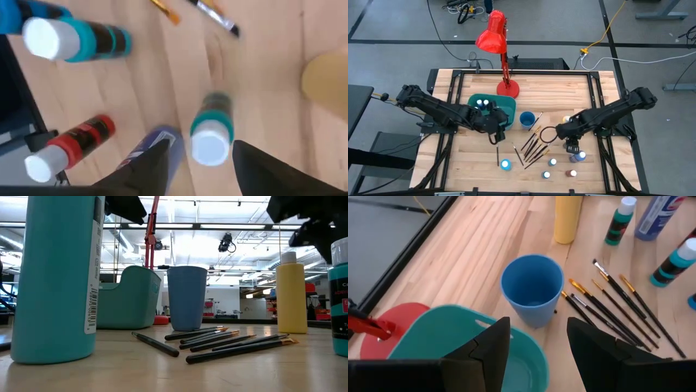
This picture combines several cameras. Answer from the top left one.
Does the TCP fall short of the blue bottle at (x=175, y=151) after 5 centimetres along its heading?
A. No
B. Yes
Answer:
B
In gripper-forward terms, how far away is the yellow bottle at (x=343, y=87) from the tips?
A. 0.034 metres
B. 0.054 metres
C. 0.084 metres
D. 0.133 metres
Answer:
A
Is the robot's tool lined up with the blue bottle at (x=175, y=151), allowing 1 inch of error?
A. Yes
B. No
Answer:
B
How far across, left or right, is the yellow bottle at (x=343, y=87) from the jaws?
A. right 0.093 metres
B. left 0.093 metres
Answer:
A
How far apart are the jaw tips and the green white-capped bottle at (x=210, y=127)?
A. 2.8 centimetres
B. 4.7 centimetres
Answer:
A
